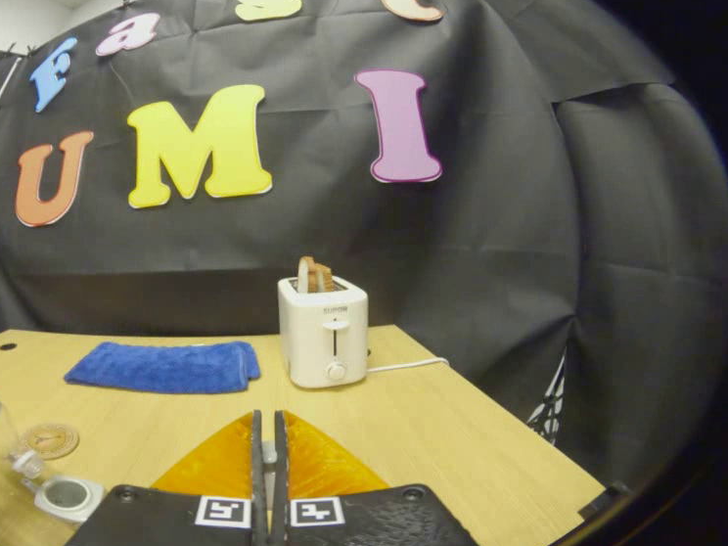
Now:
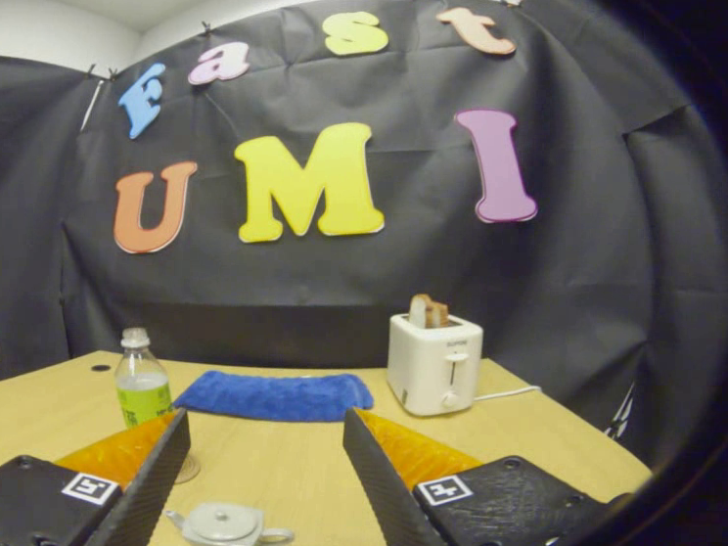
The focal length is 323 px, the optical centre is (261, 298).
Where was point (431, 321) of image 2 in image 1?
[314, 285]
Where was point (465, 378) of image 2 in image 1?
[350, 347]
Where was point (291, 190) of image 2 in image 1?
[179, 153]
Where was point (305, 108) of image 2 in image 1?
[202, 72]
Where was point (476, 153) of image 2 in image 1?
[375, 112]
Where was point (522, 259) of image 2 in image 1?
[426, 223]
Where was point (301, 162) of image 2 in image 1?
[191, 125]
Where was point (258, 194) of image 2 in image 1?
[147, 159]
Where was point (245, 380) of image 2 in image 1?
[136, 350]
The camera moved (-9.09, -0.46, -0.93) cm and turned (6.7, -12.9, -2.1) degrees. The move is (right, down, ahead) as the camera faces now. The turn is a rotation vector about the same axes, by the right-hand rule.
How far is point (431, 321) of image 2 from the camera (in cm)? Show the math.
Same point in image 1: (314, 285)
Lens distortion: too large to triangulate
Depth by eye ≈ 50.5 cm
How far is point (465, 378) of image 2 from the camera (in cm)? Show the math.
Same point in image 1: (350, 347)
Lens distortion: too large to triangulate
Depth by eye ≈ 40.1 cm
